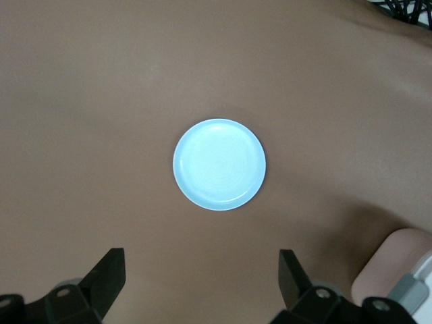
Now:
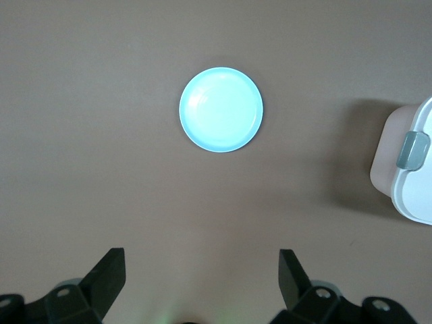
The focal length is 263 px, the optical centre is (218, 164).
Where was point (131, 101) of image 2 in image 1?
[127, 127]
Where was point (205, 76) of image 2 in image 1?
[212, 125]
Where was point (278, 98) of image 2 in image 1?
[284, 169]
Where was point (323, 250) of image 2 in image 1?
out of view
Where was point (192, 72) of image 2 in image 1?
[200, 116]
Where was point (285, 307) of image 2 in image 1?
on the gripper
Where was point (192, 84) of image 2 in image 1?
[196, 129]
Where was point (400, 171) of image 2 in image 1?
hidden
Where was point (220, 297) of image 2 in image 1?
out of view
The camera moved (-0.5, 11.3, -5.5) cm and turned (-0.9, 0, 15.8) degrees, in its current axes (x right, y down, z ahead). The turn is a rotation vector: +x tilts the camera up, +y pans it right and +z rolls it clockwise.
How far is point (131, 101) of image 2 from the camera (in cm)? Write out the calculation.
Match in image 1: (127, 127)
Lens distortion: small
Corrected for the turn = (127, 127) rotated by (0.9, 0, -15.8) degrees = (120, 149)
Parallax in y = 149 − 101 = 48 px
Pixels from centre = 149 − 164 = -15 px
Depth = (focal length × move down − pixels from centre × move ahead) / parallax = (263 × 11.3 − (-15) × (-5.5)) / 48 = (2971.9 − 82.5) / 48 = 2889.4 / 48 = 60.2 cm
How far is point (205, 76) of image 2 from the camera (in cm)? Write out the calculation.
Match in image 1: (212, 125)
Lens distortion: small
Corrected for the turn = (212, 125) rotated by (0.9, 0, -15.8) degrees = (201, 124)
Parallax in y = 124 − 76 = 48 px
Pixels from centre = 124 − 164 = -40 px
Depth = (focal length × move down − pixels from centre × move ahead) / parallax = (263 × 11.3 − (-40) × (-5.5)) / 48 = (2971.9 − 220) / 48 = 2751.9 / 48 = 57.3 cm
